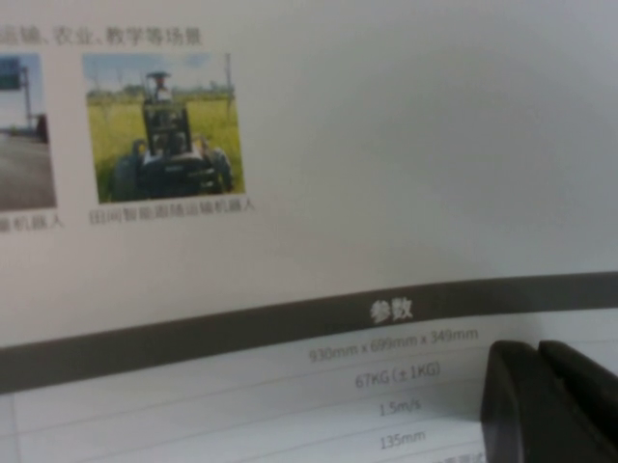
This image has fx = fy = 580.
Of the surface at (207, 282) and the surface at (609, 78), nearest the camera position is the surface at (207, 282).
In the real scene, the surface at (359, 285) and the surface at (361, 28) are separated by 55mm, point to point.
The camera is separated from the surface at (588, 192) by 141mm.
The surface at (359, 285) sits 125mm from the camera.
Looking at the surface at (201, 398) and the surface at (528, 179), the camera sits closer to the surface at (201, 398).
Measured from the camera, the surface at (361, 28) is 124mm away.
The distance from the surface at (609, 78) to the surface at (528, 179) is 33mm.
